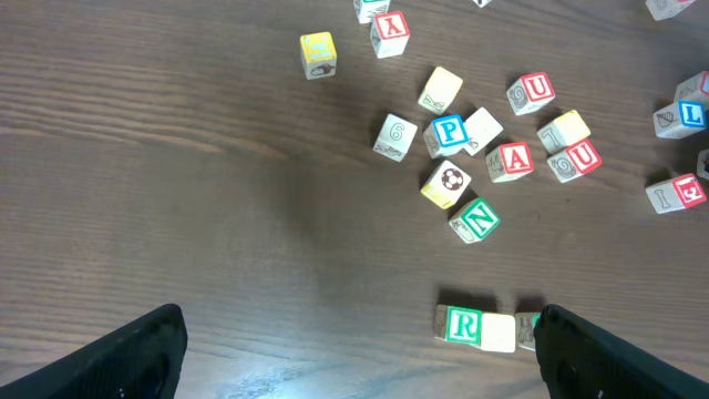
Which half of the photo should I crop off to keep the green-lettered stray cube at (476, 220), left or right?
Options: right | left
left
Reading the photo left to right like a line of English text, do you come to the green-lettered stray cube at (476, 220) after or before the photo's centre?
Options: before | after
after
